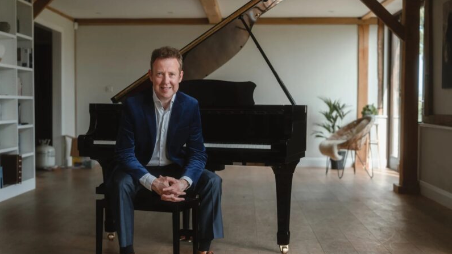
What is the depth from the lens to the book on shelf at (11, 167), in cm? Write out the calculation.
Opposite edges: (10, 153), (10, 185)
True size parallel to the image plane ≈ 32.6 cm
Size in pixels = 185 − 153 = 32 px
Focal length ≈ 570 px
Depth = focal length × true size / size in pixels = 570 × 32.6 / 32 = 580.7 cm
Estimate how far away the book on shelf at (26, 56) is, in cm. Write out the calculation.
Opposite edges: (24, 47), (24, 67)
True size parallel to the image plane ≈ 22.2 cm
Size in pixels = 67 − 47 = 20 px
Depth = focal length × true size / size in pixels = 570 × 22.2 / 20 = 632.7 cm
